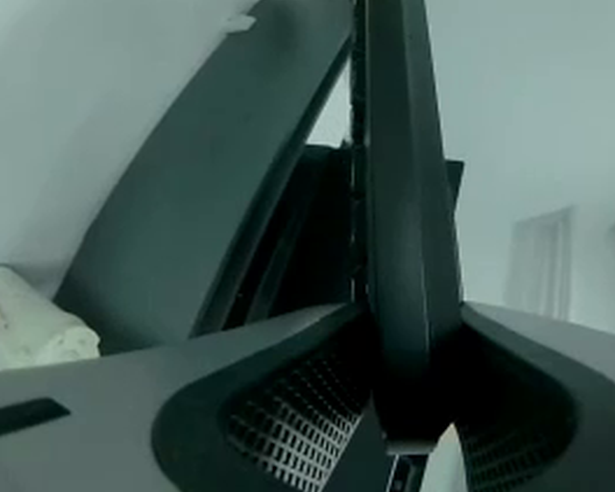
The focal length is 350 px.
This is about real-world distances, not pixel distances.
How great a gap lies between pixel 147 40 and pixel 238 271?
0.363 metres

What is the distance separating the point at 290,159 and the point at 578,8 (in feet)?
4.484

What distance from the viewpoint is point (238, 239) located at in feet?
1.377

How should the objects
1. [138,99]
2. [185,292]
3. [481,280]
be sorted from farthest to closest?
[481,280], [138,99], [185,292]

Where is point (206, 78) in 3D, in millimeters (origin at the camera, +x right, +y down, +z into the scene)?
(-178, -260, 548)

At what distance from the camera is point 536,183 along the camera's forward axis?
222.9cm

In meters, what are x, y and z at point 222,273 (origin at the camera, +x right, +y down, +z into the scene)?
(-0.092, 0.031, 0.411)

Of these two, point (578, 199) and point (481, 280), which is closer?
point (578, 199)

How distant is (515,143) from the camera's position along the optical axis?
187.9 centimetres

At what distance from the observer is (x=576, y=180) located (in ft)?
6.739

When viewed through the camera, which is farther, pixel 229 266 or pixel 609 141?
pixel 609 141

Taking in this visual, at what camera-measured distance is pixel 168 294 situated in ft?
1.385

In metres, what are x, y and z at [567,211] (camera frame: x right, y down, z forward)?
(2.191, -0.169, 2.525)

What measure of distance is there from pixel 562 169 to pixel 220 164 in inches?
94.28

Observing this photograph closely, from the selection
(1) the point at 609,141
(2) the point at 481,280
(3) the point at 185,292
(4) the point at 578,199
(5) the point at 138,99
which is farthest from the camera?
(2) the point at 481,280

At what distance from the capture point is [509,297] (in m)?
2.946

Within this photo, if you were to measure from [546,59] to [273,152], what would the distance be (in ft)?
4.970

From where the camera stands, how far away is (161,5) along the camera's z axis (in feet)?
1.525

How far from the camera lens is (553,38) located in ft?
3.508

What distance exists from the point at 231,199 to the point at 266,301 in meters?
0.167

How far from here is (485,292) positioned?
305.8 cm

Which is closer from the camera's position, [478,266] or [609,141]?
[609,141]

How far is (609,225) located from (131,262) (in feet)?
11.832
